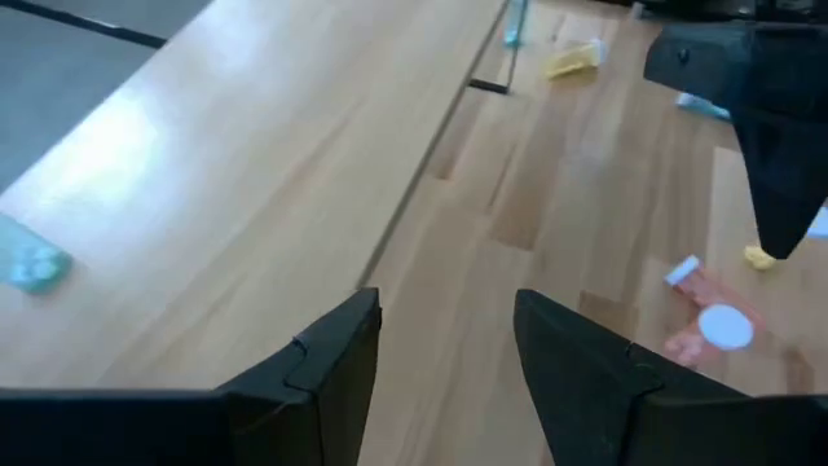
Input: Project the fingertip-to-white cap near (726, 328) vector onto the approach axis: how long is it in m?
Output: 0.118
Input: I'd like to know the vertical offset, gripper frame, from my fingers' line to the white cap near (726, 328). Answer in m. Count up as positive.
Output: -0.080
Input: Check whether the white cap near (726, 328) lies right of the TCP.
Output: Yes.
